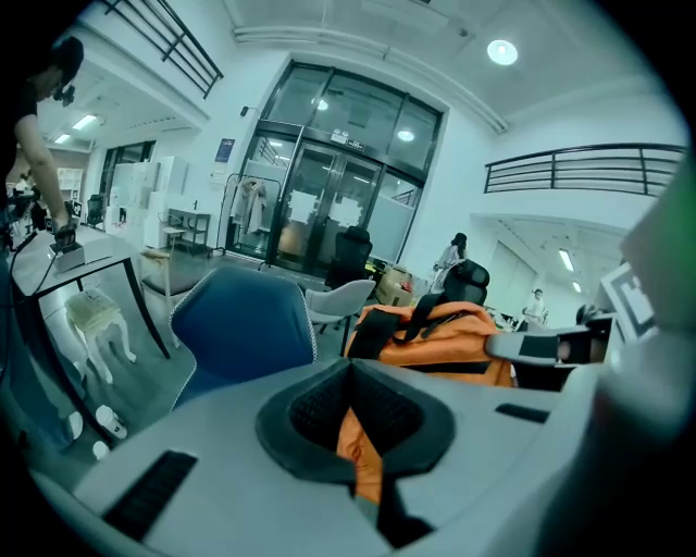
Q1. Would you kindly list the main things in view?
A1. Chairs, orange bag, tables, glass doors, railings, clothes rack, people

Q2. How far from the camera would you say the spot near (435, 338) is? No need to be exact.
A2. 177 millimetres

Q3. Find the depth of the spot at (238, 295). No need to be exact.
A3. 439 millimetres

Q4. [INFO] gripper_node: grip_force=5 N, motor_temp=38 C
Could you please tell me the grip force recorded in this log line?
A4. The recorded grip force is 5 N.

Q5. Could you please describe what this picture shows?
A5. A fisheye view of a bright, high-ceilinged indoor space with glass doors, several chairs, an orange and black bag, and a few people around the room.

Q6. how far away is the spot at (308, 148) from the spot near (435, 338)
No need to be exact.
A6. 3591 millimetres

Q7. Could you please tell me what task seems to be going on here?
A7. Possibly handling or packing a bag

